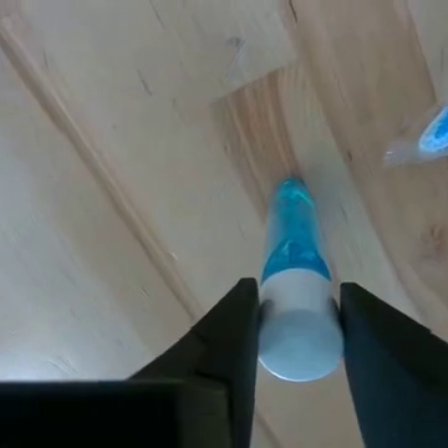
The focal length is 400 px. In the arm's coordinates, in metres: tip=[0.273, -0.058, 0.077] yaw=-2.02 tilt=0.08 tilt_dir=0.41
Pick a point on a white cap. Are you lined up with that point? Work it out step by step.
White cap: at (298, 329)
Where the gripper would land: (298, 298)
Error right in the image ≈ 0.000 m
Error up in the image ≈ 0.001 m
Image right, in the arm's axes = (cos(yaw), sin(yaw)) = (cos(-2.02), sin(-2.02)) = (-0.434, -0.901)
Image up, in the arm's axes = (-sin(yaw), cos(yaw)) = (0.901, -0.434)
Move = error right × image right + error up × image up = 0.000 × (-0.434, -0.901) + 0.001 × (0.901, -0.434) = (0.001, 0.000) m
Target = tip + move = (0.273, -0.058) + (0.001, 0.000) = (0.274, -0.058) m
Length of the move = √(0.001² + 0.000²) = 0.001 m
Lined up (within 0.02 m)? 0.001 < 0.02, so yes
